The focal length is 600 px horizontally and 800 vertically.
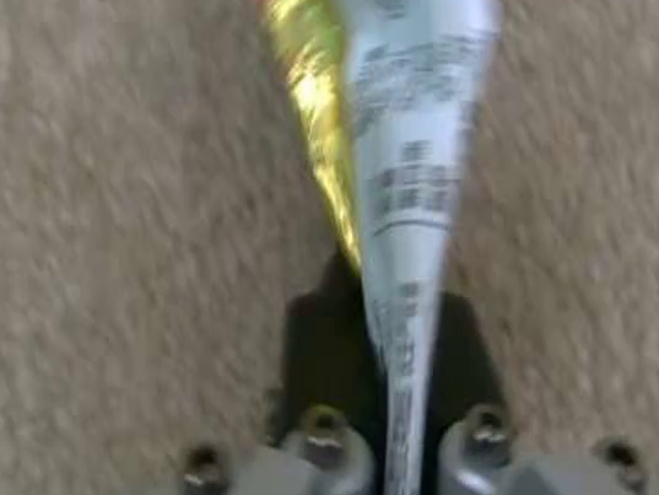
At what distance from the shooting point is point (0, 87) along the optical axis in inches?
4.85

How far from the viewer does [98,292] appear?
12.1 centimetres

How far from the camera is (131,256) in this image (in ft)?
0.40

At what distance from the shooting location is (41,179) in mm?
122

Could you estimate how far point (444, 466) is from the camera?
0.09 meters

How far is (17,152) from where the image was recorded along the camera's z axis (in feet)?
0.40

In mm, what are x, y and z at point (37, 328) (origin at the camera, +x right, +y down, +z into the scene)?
(-60, 12, 120)

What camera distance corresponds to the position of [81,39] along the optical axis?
124 millimetres

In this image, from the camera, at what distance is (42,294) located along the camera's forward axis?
0.12 meters
